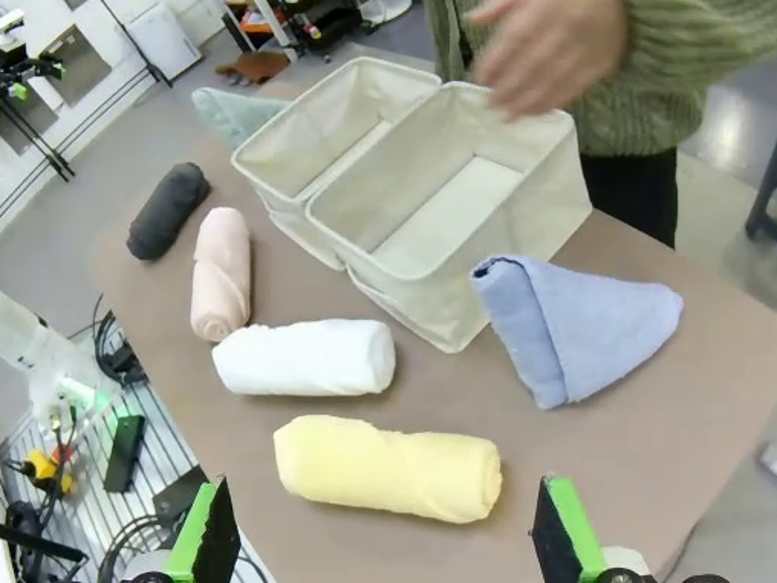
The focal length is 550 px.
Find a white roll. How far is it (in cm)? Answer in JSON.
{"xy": [306, 357], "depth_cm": 62.7}
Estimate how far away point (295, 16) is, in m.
2.837
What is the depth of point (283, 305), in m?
0.786
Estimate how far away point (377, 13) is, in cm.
295.2
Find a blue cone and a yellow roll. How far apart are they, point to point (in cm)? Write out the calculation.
Blue cone: pixel (578, 325), depth ≈ 48.1 cm
Yellow roll: pixel (387, 469), depth ≈ 51.7 cm
Gap in the image plane ≈ 22.0 cm
Depth gap = 51.7 - 48.1 = 3.6 cm
Straight-line distance = √(gap in the image plane² + depth gap²) = √(22.0² + 3.6²) = 22.3 cm
